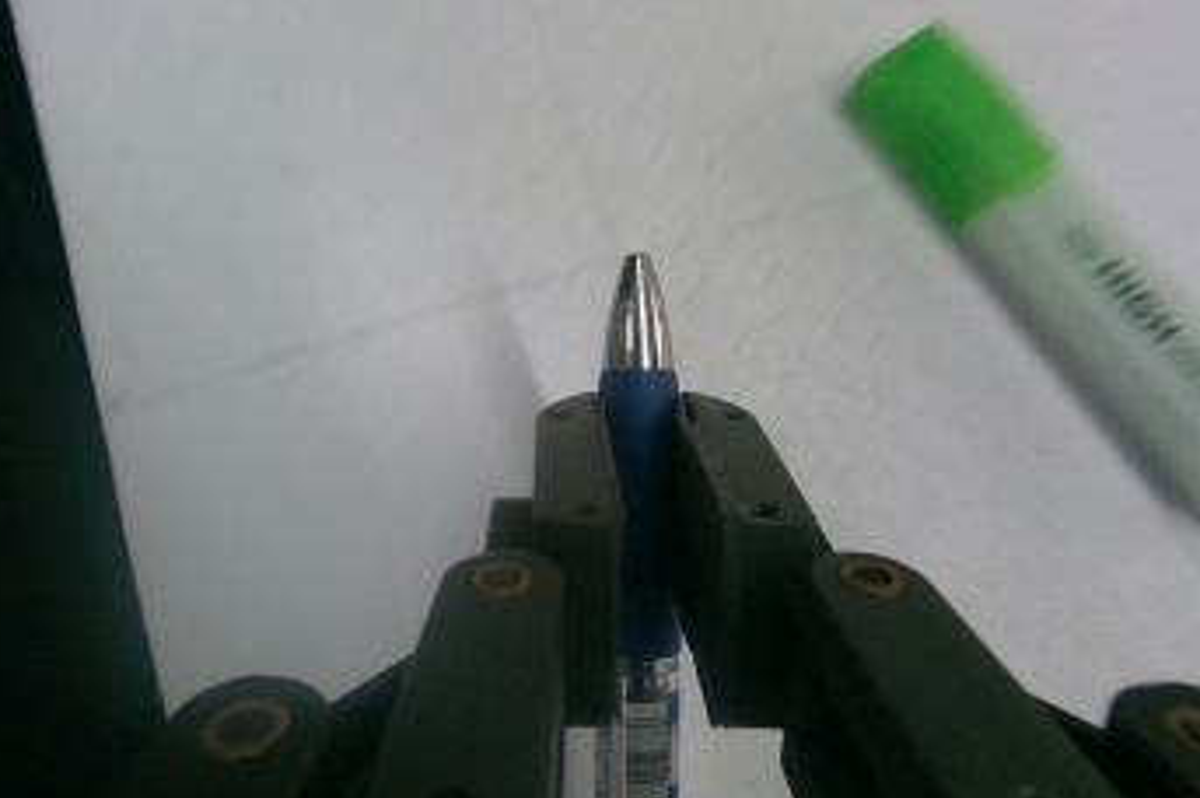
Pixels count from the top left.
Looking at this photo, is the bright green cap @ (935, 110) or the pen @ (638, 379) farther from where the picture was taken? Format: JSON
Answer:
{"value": "bright green cap"}
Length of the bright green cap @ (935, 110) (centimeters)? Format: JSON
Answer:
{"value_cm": 3.9}
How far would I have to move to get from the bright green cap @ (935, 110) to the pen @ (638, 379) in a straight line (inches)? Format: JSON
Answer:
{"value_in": 4.1}
